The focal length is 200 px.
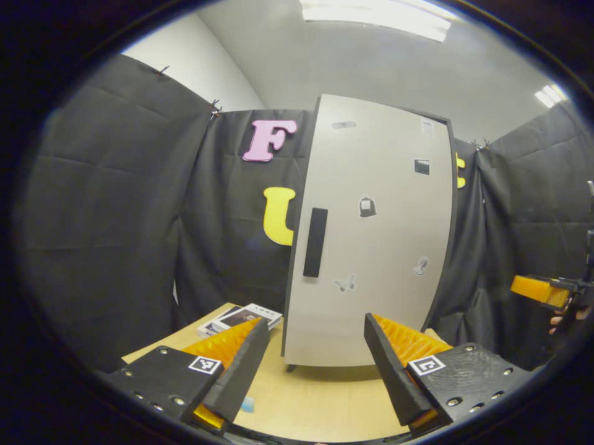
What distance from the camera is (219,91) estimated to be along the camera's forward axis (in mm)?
1890

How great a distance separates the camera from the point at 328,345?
34.7 cm

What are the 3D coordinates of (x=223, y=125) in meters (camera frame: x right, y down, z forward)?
(-0.503, -0.718, 1.101)

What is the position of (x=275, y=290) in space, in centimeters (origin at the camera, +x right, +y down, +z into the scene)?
(-11.7, 38.9, 95.0)

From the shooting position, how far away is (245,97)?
7.796 feet

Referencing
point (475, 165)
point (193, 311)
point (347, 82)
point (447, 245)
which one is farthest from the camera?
point (347, 82)

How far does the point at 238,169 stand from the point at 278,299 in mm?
823

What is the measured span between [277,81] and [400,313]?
3.147 metres

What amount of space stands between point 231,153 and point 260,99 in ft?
8.089

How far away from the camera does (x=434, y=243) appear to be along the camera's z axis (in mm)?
329

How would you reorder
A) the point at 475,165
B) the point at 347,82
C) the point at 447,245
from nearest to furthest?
the point at 447,245, the point at 475,165, the point at 347,82

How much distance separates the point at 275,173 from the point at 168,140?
784 millimetres

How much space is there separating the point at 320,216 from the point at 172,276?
1145 mm

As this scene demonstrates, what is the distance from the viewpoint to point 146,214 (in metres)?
0.894

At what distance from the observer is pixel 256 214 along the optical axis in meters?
0.994

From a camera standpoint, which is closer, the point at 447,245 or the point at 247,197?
the point at 447,245

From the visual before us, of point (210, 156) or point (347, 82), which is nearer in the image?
point (210, 156)

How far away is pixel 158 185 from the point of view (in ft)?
3.132

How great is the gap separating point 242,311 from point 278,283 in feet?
0.856

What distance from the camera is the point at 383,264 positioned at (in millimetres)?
338

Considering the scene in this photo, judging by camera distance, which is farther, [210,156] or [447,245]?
[210,156]

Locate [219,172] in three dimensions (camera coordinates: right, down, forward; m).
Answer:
(-0.459, -0.328, 1.067)

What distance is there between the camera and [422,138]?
0.337m
